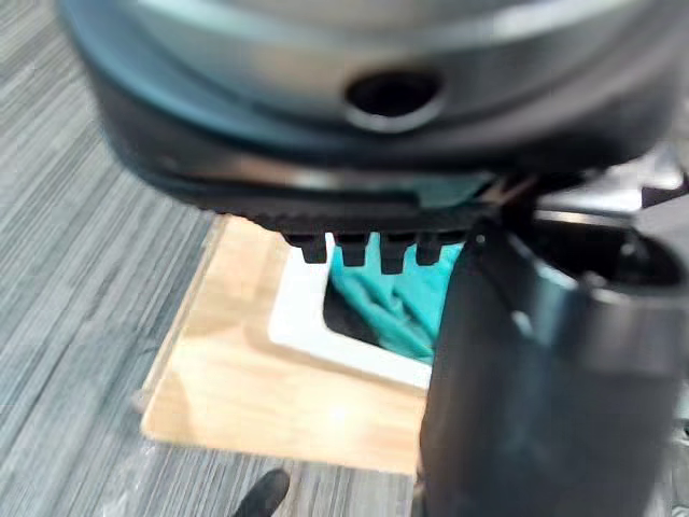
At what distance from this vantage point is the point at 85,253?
777mm

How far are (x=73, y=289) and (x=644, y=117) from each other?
0.999 meters

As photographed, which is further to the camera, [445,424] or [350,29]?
[445,424]

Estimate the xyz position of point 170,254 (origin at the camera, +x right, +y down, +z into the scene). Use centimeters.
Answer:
(-50.2, -5.4, 85.7)

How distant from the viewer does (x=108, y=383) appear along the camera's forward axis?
0.733m

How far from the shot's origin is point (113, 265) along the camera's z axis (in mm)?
796

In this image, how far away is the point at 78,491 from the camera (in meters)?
0.657

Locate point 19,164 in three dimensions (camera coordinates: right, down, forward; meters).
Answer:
(-0.826, -0.269, 0.764)

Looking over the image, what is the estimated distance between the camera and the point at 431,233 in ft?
0.290

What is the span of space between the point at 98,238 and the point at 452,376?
0.997m

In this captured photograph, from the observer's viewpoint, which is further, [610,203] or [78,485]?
[78,485]

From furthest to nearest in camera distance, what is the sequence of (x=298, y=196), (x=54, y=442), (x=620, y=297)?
1. (x=54, y=442)
2. (x=298, y=196)
3. (x=620, y=297)

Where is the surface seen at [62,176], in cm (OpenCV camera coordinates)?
(-74.2, -24.8, 79.8)

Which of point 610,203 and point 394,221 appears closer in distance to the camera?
point 610,203

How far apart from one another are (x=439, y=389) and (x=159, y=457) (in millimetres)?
924

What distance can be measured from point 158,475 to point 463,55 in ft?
3.192

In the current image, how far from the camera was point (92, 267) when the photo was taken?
2.543 ft

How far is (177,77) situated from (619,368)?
0.225ft

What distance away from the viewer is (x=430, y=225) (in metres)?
0.071

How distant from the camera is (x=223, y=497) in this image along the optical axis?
31.18 inches

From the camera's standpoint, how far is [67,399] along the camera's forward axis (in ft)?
2.264

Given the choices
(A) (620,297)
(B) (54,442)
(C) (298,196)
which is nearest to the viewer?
(A) (620,297)

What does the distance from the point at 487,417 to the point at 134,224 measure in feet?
3.289
